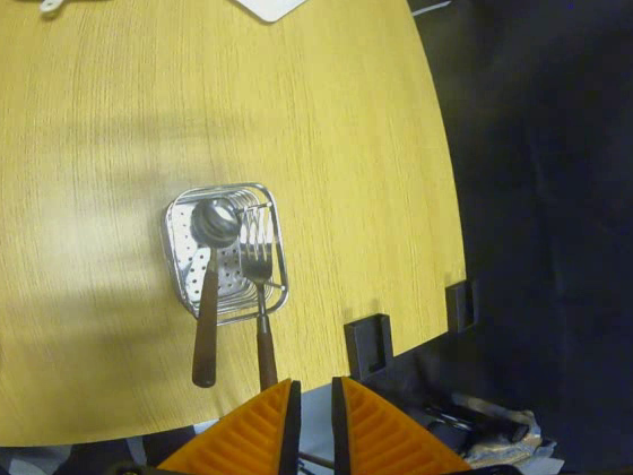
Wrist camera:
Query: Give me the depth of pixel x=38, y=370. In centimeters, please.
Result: approximately 25.0 cm
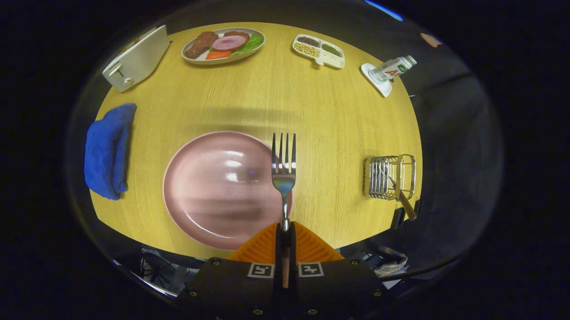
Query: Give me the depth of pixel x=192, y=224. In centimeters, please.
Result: approximately 18.9 cm
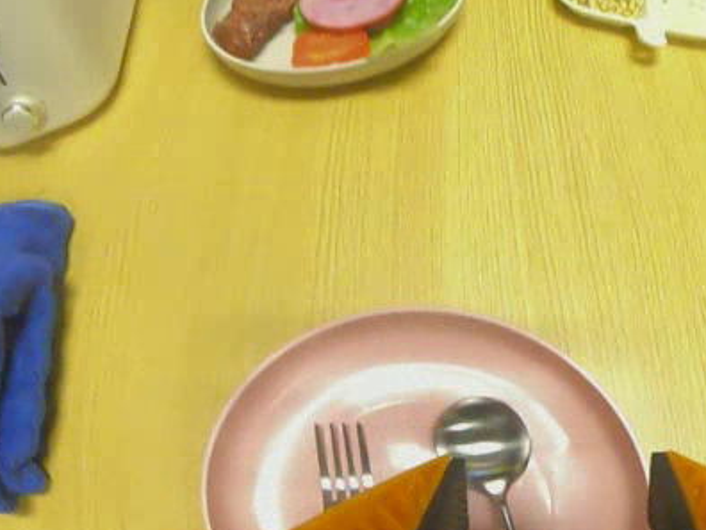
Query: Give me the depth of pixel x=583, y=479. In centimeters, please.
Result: approximately 24.3 cm
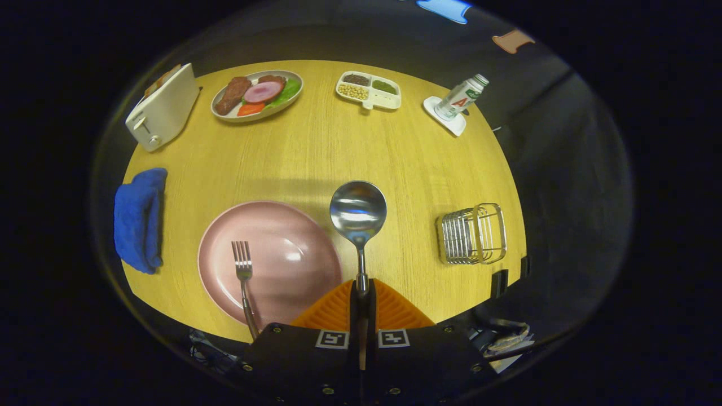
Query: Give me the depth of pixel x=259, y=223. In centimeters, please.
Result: approximately 22.6 cm
